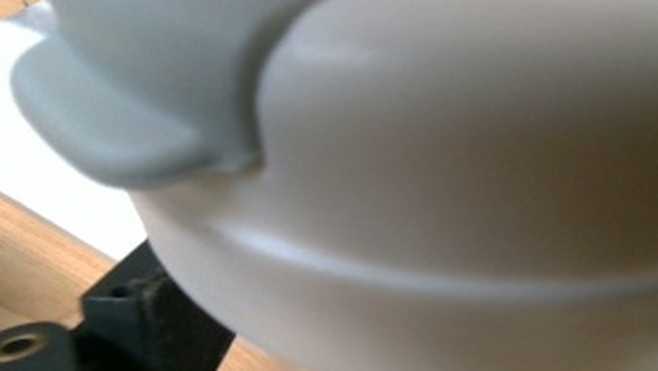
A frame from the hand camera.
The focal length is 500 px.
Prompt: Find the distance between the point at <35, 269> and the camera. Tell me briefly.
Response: Around 19.2 centimeters.

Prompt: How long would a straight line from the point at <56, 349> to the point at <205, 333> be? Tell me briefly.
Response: Around 2.3 centimeters.

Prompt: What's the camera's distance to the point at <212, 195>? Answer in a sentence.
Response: The camera is 4.9 centimeters from the point at <212, 195>.

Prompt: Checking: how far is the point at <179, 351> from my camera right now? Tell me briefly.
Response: 7.7 centimeters.

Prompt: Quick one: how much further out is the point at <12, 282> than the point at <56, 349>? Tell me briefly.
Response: Something like 12.4 centimeters.

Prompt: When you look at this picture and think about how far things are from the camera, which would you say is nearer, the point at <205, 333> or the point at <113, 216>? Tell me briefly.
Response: Going with the point at <205, 333>.

